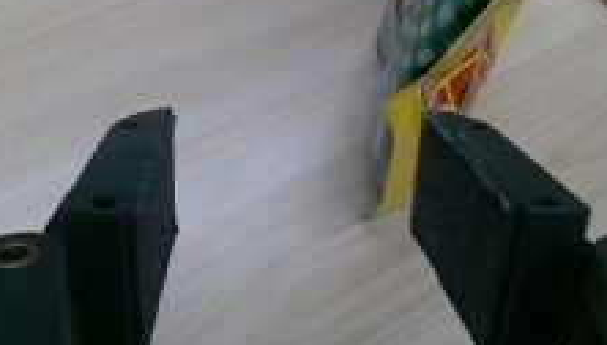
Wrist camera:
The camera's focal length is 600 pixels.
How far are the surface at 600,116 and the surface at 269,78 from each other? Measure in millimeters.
Estimated: 124 mm.

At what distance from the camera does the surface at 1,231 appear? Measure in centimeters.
Roughly 15.8 cm from the viewpoint.

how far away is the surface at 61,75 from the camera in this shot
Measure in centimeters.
Depth: 19.0 cm.

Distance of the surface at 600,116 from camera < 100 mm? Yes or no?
No

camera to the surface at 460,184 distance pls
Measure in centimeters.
Around 9.4 cm.

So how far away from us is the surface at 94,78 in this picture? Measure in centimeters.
19.2 cm or so.

